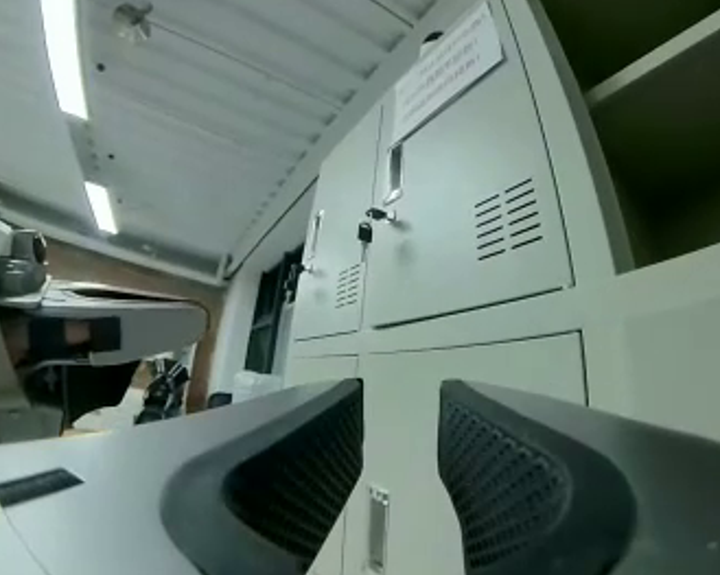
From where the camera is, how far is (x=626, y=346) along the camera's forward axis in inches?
6.38

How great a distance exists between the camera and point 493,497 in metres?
0.08

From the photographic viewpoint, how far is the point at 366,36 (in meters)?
1.38

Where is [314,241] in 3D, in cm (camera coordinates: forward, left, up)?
(69.9, 9.8, 9.5)

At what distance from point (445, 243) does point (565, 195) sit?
0.14 metres

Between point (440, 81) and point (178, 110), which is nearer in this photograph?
point (440, 81)

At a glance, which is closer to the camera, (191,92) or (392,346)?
(392,346)

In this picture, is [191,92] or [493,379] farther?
[191,92]

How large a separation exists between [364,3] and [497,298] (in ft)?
5.35

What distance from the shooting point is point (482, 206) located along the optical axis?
0.956ft

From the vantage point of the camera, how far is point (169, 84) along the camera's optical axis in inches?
68.32

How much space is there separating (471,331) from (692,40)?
13.37 inches

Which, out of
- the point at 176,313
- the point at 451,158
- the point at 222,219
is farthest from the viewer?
the point at 222,219

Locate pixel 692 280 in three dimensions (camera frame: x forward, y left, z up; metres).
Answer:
(0.132, -0.182, -0.006)

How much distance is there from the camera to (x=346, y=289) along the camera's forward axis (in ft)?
1.66

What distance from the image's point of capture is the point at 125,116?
2.04 metres

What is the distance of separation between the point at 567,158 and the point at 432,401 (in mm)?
243

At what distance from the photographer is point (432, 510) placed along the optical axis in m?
0.27

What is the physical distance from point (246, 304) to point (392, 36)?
350.4 cm

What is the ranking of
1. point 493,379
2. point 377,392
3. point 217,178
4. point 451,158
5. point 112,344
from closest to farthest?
point 112,344 < point 493,379 < point 451,158 < point 377,392 < point 217,178

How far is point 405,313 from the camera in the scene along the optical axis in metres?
0.36

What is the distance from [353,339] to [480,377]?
0.22m

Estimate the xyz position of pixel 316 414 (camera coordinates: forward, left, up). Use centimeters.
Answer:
(9.2, 1.2, -3.5)
